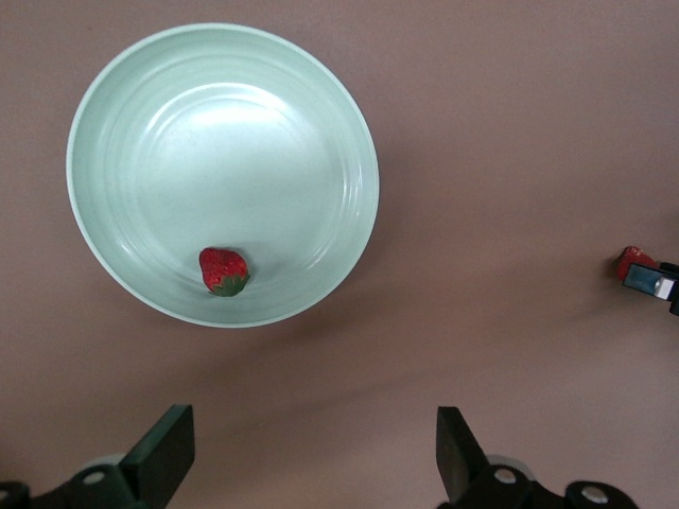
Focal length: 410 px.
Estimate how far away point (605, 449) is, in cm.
44.3
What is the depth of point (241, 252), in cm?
30.1
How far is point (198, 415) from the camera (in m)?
0.340
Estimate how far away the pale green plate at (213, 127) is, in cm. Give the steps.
True span ≈ 19.6 cm
Opposite edges: (66, 175), (378, 175)
Span in the image = 378 - 66 = 312 px
Depth = focal length * true span / span in the image = 410 * 19.6 / 312 = 25.8 cm
